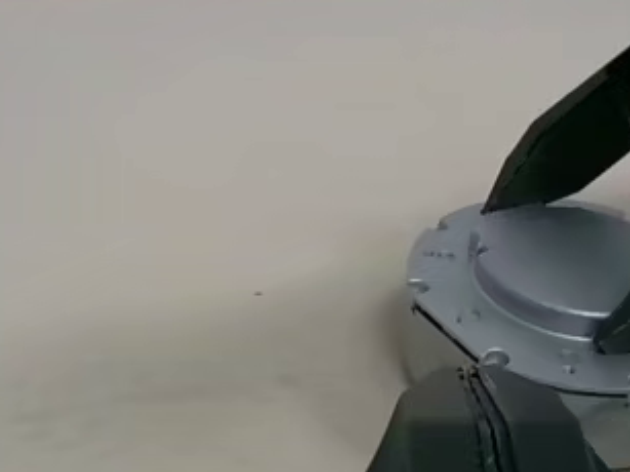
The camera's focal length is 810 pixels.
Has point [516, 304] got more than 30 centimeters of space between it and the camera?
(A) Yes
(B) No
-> B
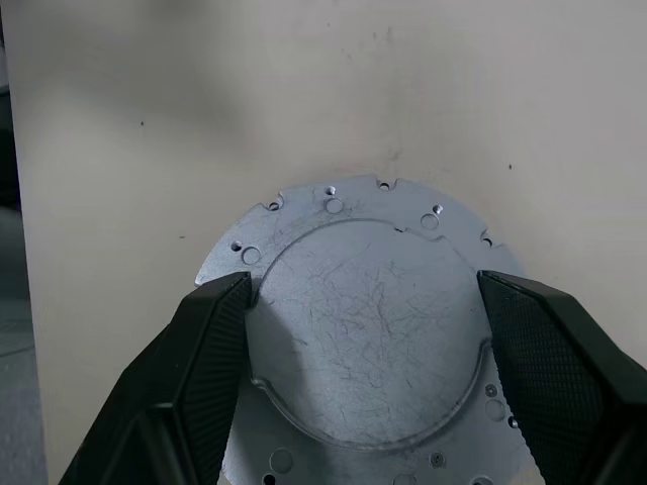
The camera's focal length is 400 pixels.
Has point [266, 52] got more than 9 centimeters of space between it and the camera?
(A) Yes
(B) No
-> A
